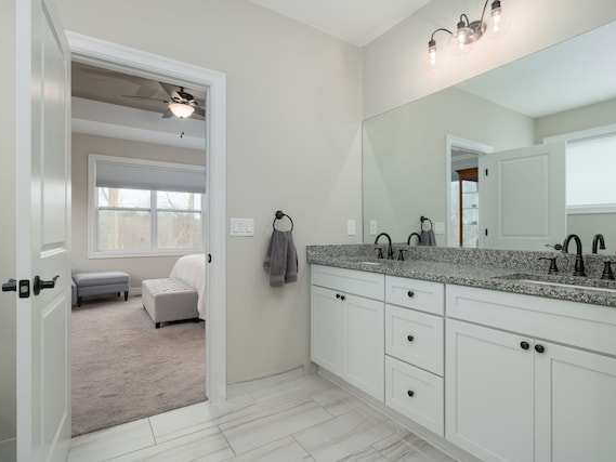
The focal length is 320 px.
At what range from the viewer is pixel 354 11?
2326 millimetres

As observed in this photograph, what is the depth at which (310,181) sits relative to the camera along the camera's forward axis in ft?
8.18

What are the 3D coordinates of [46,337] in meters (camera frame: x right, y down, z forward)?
(-1.02, 0.42, 1.28)

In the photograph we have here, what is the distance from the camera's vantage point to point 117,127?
4.76 metres

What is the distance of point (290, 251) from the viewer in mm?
2290

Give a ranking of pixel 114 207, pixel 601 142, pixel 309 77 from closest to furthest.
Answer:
pixel 601 142 < pixel 309 77 < pixel 114 207

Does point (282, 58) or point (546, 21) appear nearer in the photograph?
point (546, 21)

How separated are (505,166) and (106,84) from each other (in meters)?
4.34

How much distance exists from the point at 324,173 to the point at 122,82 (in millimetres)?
2912

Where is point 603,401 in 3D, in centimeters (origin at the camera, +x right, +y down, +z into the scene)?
(98, 57, 105)

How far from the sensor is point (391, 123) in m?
2.58

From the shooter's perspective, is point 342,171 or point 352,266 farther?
point 342,171

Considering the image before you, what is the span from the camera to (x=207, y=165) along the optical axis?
2113mm

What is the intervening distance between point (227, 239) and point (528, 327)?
5.53 feet

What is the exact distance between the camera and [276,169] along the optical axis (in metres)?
2.33

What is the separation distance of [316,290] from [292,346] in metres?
0.46

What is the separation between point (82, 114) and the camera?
4432mm

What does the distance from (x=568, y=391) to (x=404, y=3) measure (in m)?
2.43

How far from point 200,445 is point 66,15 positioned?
92.0 inches

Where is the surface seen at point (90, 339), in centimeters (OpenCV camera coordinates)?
(-220, 110, 331)

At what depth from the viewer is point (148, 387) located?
229cm

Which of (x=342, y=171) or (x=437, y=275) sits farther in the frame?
(x=342, y=171)

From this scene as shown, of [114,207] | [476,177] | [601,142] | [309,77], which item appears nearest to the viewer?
[601,142]
